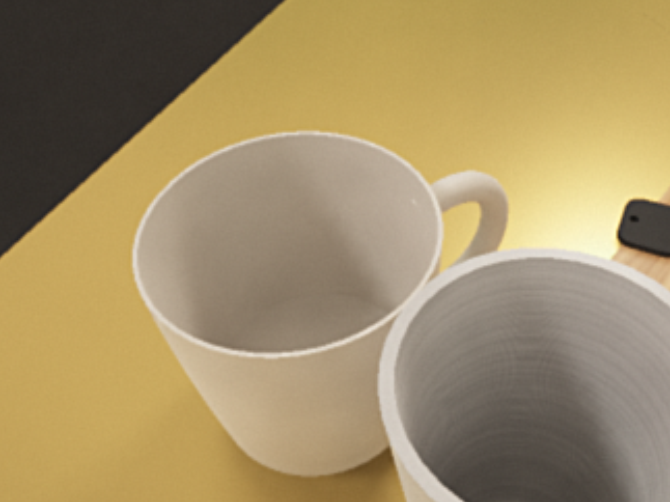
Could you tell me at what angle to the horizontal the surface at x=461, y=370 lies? 84 deg
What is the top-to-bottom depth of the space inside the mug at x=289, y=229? 7.2 centimeters
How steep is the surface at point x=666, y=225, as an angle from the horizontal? 0 deg
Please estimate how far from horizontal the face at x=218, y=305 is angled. 83 deg
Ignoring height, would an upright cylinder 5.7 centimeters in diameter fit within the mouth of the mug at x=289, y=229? yes
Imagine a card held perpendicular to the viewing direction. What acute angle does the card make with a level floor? 43 deg
